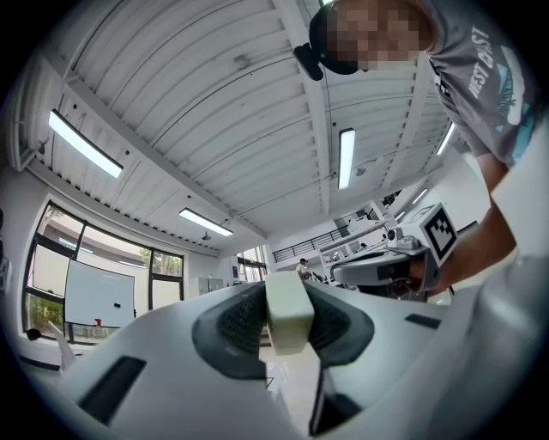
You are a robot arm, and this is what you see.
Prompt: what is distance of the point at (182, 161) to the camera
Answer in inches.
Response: Roughly 55.2 inches.

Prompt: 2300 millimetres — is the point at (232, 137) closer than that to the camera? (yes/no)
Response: Yes.

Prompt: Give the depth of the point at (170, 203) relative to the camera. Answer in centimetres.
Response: Roughly 191.8 centimetres.

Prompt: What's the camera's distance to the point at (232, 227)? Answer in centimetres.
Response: Roughly 314.5 centimetres.

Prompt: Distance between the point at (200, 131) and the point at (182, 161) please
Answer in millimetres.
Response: Roughly 499 millimetres.

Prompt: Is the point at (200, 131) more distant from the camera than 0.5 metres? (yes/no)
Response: Yes.

